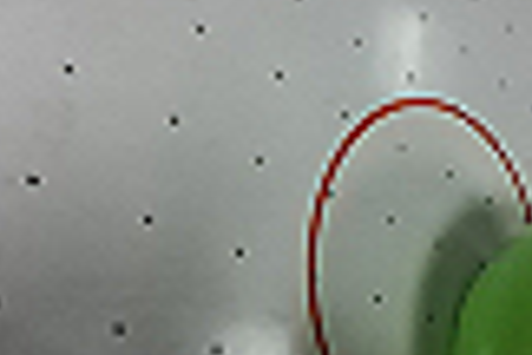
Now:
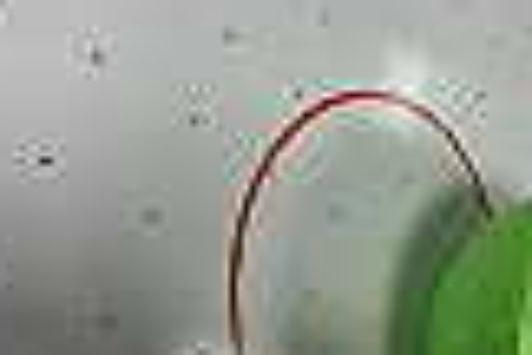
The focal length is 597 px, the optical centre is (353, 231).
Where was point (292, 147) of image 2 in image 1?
[345, 166]
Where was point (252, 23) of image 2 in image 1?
[297, 58]
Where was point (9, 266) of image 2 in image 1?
[134, 314]
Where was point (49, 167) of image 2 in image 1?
[151, 225]
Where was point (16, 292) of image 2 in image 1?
[142, 335]
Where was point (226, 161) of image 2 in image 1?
[292, 189]
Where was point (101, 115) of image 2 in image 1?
[186, 169]
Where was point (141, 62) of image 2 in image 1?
[211, 115]
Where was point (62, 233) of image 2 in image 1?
[170, 278]
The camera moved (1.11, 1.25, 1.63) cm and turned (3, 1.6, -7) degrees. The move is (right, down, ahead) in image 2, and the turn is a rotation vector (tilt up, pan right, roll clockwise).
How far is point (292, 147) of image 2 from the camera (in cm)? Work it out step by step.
Match in image 1: (345, 166)
Lens distortion: small
With the camera's turn undone = (345, 166) rotated by (-3, -1.6, 7) degrees = (334, 196)
Disparity in y = 196 - 147 = 49 px
Pixels from centre = 196 - 231 = -35 px
Depth = (focal length * move down - pixels from centre * move ahead) / disparity = (597 * 1.25 - (-35) * 1.63) / 49 = (746.25 - (-57.05)) / 49 = 803.3 / 49 = 16.4 cm
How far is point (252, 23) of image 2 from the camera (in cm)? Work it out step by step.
Match in image 1: (297, 58)
Lens distortion: small
With the camera's turn undone = (297, 58) rotated by (-3, -1.6, 7) degrees = (300, 85)
Disparity in y = 85 - 23 = 62 px
Pixels from centre = 85 - 231 = -146 px
Depth = (focal length * move down - pixels from centre * move ahead) / disparity = (597 * 1.25 - (-146) * 1.63) / 62 = (746.25 - (-237.98)) / 62 = 984.23 / 62 = 15.9 cm
